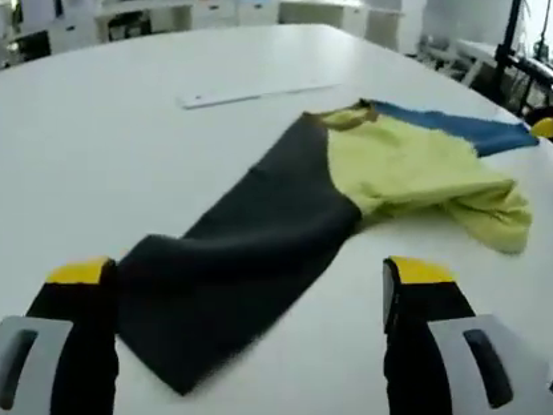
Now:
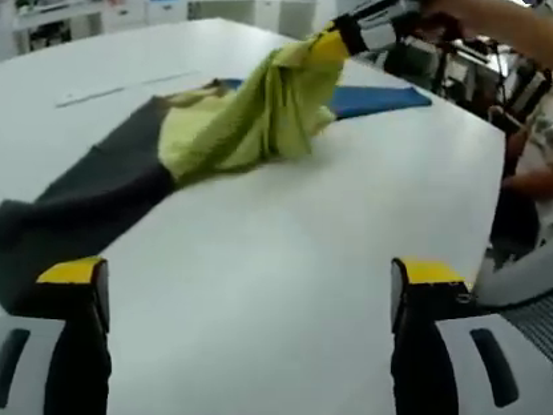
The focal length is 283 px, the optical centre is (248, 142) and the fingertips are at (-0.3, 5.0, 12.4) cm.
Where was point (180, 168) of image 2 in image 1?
[370, 208]
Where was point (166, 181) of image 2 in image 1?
[353, 222]
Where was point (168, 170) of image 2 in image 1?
[359, 210]
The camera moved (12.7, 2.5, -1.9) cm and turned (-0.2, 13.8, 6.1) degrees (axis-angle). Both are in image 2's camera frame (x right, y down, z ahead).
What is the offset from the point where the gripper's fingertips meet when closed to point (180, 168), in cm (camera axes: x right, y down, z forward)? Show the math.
In image 1: (370, 208)
Lens distortion: too large to triangulate
Depth: about 27.8 cm
Right of the camera: about -6.9 cm
Down from the camera: about 2.6 cm
From the fingertips = (right, down, depth) - fingertips = (-6.9, 2.6, 27.8) - (-0.3, 5.0, 12.4) = (-6.6, -2.4, 15.4) cm
Between the fingers? no
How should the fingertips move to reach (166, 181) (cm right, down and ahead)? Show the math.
In image 1: (353, 222)
Lens distortion: too large to triangulate
Depth: about 26.9 cm
Right of the camera: about -8.0 cm
Down from the camera: about 3.8 cm
From the fingertips = (right, down, depth) - fingertips = (-8.0, 3.8, 26.9) - (-0.3, 5.0, 12.4) = (-7.7, -1.2, 14.5) cm
Between the fingers? no
